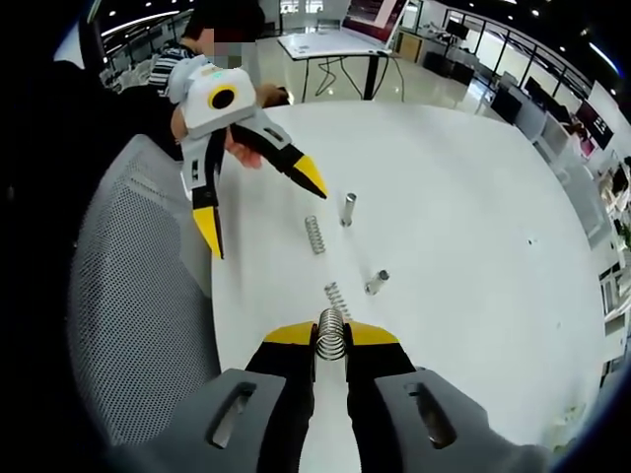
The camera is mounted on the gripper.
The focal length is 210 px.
Compute the depth of the held spring in camera coordinates.
=> Its depth is about 114 mm.
